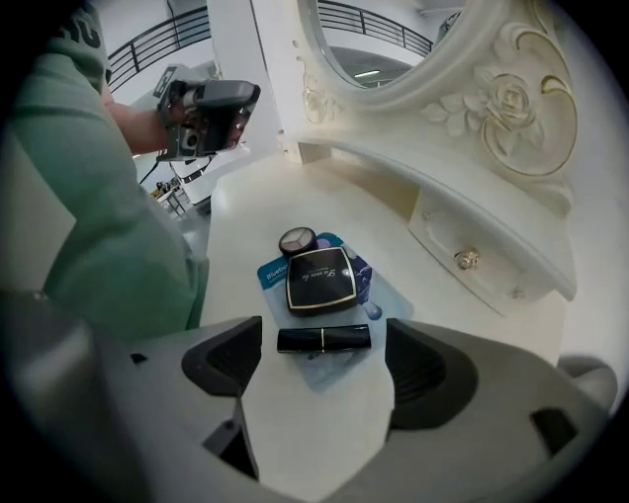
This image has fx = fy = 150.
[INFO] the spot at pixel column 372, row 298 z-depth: 13.9 cm.
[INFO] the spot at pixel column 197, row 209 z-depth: 201.4 cm.
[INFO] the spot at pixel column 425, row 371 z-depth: 4.1 cm.
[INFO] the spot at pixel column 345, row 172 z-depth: 34.5 cm.
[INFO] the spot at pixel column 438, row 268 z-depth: 14.3 cm.
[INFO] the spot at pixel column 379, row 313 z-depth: 12.8 cm.
